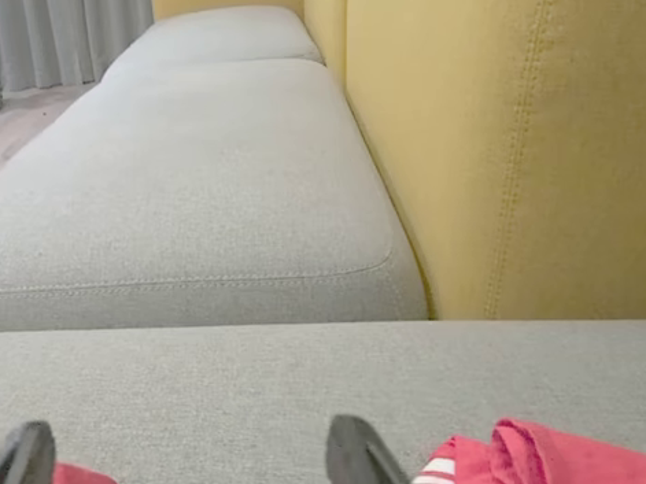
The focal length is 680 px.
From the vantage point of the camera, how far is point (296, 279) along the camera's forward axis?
25.19 inches

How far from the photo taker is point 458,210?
0.640 meters

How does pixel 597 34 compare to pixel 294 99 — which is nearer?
pixel 597 34

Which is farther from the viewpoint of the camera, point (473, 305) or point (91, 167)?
point (91, 167)

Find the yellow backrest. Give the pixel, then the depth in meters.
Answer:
[605,85], 0.539 meters

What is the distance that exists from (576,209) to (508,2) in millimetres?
158

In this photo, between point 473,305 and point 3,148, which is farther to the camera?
point 3,148

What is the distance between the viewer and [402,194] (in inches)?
32.86

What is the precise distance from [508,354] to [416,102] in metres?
0.426

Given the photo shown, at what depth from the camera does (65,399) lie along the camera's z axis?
367 millimetres

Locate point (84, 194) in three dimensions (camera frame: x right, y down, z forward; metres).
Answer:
(-0.270, -0.059, 0.762)

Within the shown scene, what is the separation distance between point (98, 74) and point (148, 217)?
3293 millimetres

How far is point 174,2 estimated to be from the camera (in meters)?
2.844

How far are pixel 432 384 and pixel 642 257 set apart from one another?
0.893ft

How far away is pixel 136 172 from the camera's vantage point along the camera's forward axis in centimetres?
81.8

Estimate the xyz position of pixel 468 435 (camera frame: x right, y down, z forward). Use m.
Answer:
(0.072, 0.095, 0.343)

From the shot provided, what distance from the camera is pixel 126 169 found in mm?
830

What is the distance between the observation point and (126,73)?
160.7 cm
